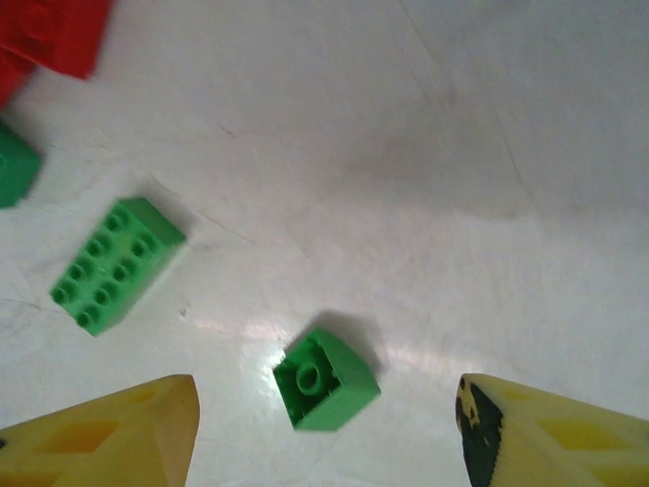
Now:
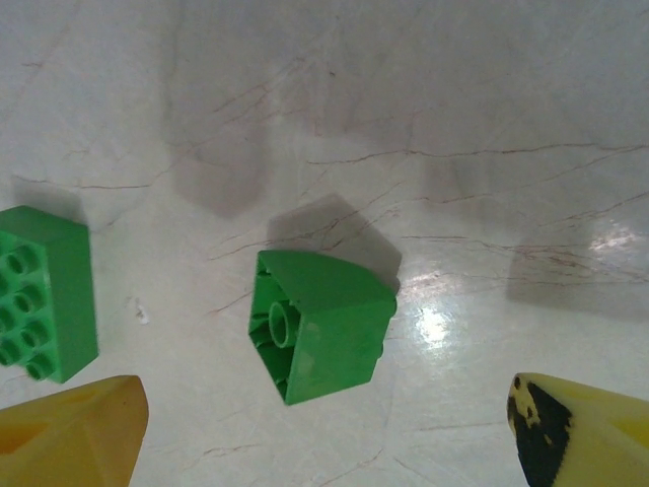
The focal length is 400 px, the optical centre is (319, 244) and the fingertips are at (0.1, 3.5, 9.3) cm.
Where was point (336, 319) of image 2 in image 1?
[353, 394]
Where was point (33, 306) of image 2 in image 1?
[125, 279]
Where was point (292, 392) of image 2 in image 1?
[302, 424]
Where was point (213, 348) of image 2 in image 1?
[227, 362]
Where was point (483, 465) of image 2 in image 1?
out of view
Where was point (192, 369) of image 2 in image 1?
[197, 368]
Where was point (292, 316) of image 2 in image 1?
[327, 379]
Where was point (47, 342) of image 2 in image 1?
[107, 304]
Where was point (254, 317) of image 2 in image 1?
[283, 362]
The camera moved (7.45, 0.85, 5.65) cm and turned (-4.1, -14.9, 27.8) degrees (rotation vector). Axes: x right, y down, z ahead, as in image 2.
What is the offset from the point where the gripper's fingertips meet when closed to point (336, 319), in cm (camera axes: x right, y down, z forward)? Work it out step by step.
Match in image 1: (353, 394)
Lens distortion: small
Without the rotation = (353, 394) rotated by (4.1, 14.9, -27.8) degrees = (522, 313)
Shift in x = 522 − 336 = 186 px
Pixels from centre = 522 − 319 = 203 px
Depth = (focal length × move right − pixels from centre × move ahead) / shift = (400 × 7.45 − 203 × 5.65) / 186 = (2980 − 1146.95) / 186 = 1833.05 / 186 = 9.9 cm
Right of the camera = (x − centre x) × depth / focal length = (336 − 319) × 9.9 / 400 = 0.4 cm
Down from the camera = (y − centre y) × depth / focal length = (319 − 244) × 9.9 / 400 = 1.9 cm
Offset = (right, down, depth) − fingertips = (0.4, 1.9, 9.9) − (0.1, 3.5, 9.3) = (0.3, -1.6, 0.6) cm
Between the fingers? maybe
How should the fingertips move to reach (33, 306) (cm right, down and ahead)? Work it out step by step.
Match in image 1: (125, 279)
Lens distortion: small
Without the rotation = (125, 279) rotated by (4.1, 14.9, -27.8) degrees = (267, 305)
Shift in x = 267 − 33 = 234 px
Pixels from centre = 267 − 319 = -52 px
Depth = (focal length × move right − pixels from centre × move ahead) / shift = (400 × 7.45 − (-52) × 5.65) / 234 = (2980 − (-293.8)) / 234 = 3273.8 / 234 = 14.0 cm
Right of the camera = (x − centre x) × depth / focal length = (33 − 319) × 14.0 / 400 = -10.0 cm
Down from the camera = (y − centre y) × depth / focal length = (306 − 244) × 14.0 / 400 = 2.2 cm
Offset = (right, down, depth) − fingertips = (-10.0, 2.2, 14.0) − (0.1, 3.5, 9.3) = (-10.1, -1.3, 4.7) cm
Between the fingers? no
